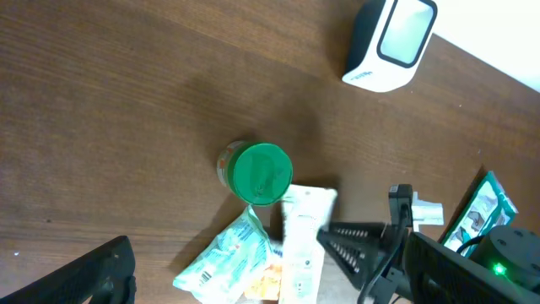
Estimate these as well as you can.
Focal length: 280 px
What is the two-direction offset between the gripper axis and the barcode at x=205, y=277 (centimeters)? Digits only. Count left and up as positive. (+7.8, -20.7)
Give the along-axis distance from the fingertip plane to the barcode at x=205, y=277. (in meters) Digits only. 0.158
